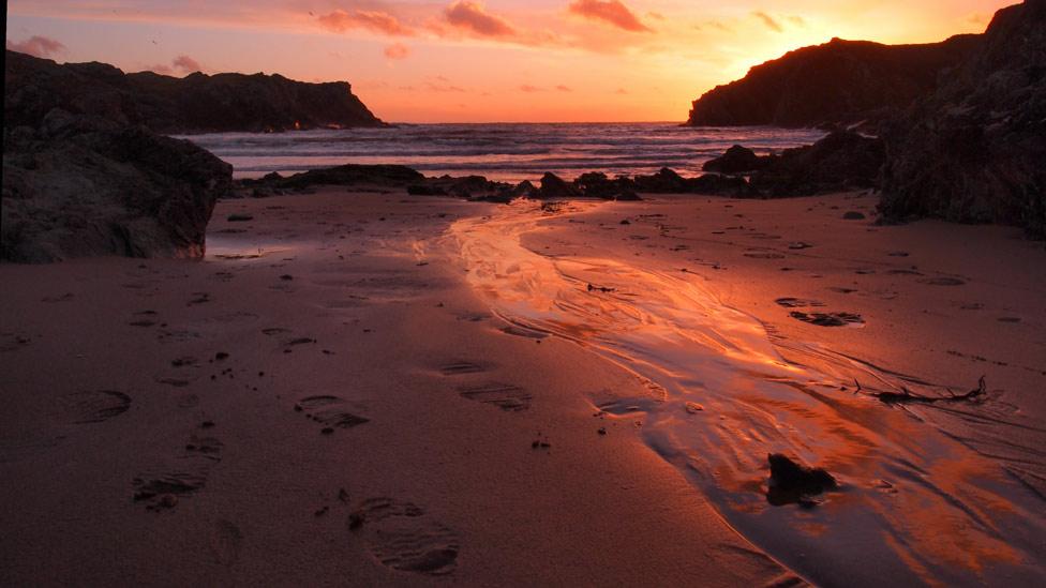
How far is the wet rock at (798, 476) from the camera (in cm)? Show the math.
Endpoints: (767, 481), (837, 481)
Physical size ≈ 24.2 cm
Size in the image = 837 - 767 = 70 px
Focal length ≈ 700 px
Distance from the camera = focal length * physical size / size in the image = 700 * 24.2 / 70 = 242.0 cm
